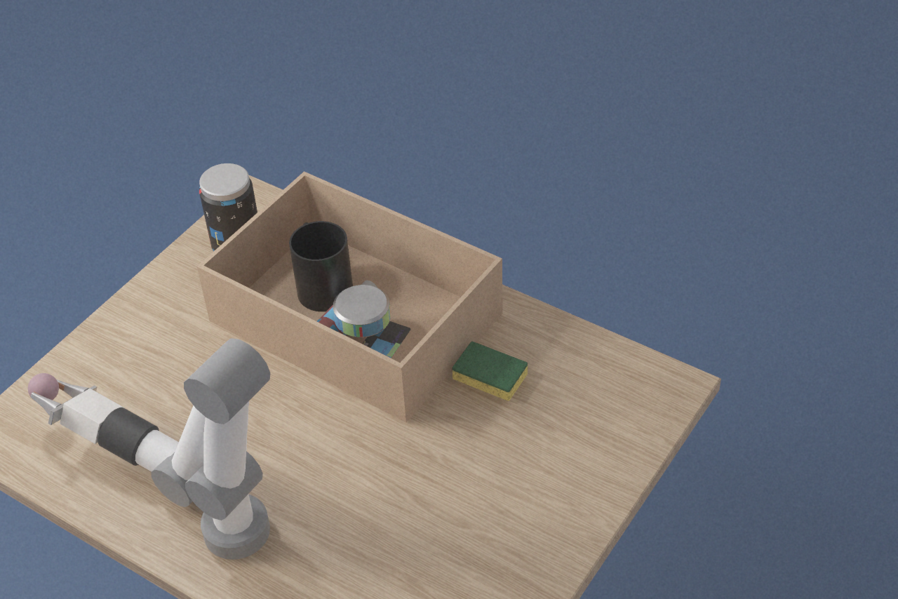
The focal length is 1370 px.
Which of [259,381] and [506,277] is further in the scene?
[506,277]

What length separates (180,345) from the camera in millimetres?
2112

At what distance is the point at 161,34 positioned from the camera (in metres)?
4.051

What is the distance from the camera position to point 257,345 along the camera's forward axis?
82.84 inches

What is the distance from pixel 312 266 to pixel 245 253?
0.433 feet

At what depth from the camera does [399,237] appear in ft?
7.073

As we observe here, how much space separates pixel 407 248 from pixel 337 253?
13.5cm

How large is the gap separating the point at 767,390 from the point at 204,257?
1.367 m

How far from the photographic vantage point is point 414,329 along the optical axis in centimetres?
211.5

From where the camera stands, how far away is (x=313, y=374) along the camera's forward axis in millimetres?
2058

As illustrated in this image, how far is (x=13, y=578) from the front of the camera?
8.975ft

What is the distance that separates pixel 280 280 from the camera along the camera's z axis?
2.200 meters

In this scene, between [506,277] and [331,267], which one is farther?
[506,277]

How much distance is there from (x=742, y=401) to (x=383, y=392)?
4.132 feet

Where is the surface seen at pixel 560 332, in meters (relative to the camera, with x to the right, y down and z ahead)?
(0.171, 0.051, 2.103)

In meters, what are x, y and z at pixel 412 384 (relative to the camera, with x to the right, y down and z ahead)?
(-0.053, 0.122, 1.955)
